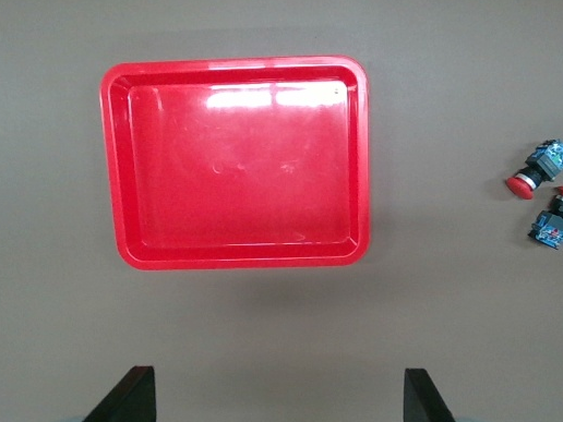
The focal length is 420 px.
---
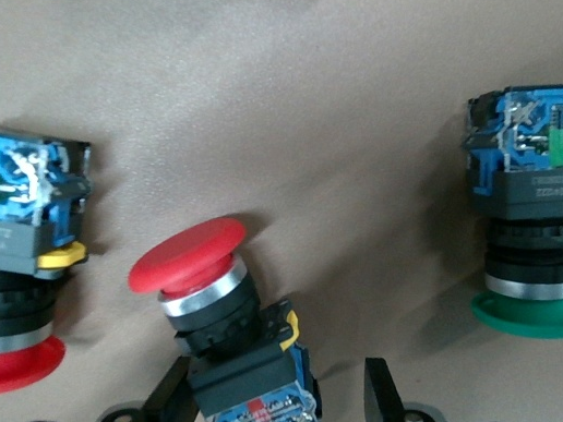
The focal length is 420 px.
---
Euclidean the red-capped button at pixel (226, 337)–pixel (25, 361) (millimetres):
63
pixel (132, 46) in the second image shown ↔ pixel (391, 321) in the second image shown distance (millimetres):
134
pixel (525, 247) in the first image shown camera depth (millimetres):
557
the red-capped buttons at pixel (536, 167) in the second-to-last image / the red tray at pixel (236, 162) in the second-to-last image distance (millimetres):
385
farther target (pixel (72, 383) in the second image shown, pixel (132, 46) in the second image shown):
pixel (72, 383) in the second image shown
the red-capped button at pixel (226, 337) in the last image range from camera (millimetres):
133
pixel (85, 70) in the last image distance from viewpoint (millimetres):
142
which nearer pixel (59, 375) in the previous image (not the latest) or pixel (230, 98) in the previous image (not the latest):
pixel (230, 98) in the previous image (not the latest)
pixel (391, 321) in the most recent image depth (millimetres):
160
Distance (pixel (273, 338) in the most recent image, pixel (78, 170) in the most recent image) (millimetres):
82
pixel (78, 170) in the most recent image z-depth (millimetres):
139
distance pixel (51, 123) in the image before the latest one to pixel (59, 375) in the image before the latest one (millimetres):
365
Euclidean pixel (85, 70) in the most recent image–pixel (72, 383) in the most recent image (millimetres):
114
